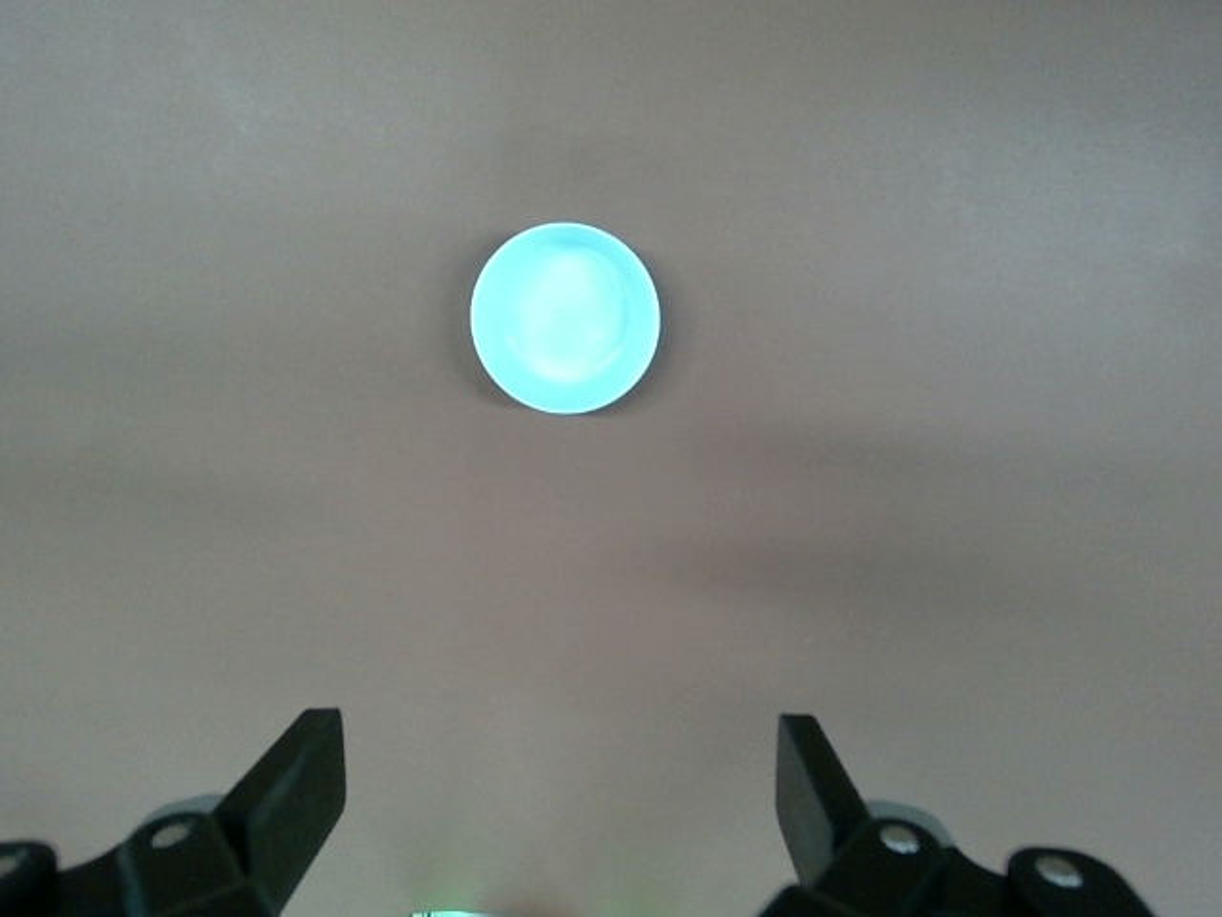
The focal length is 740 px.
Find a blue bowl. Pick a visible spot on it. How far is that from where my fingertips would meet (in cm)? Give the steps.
Where the fingertips would meet: at (567, 730), depth ~ 16.4 cm
Blue bowl: at (566, 319), depth ~ 50.8 cm
Forward = object depth - fingertip depth = 50.8 - 16.4 = 34.4 cm
Right of the fingertips ~ -2.3 cm
Down from the fingertips ~ -15.7 cm
Distance = sqrt(forward**2 + right**2 + down**2) = sqrt(34.4**2 + (-2.3)**2 + (-15.7)**2) = 37.9 cm
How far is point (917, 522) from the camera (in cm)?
56.4
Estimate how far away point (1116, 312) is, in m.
0.53
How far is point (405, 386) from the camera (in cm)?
51.9
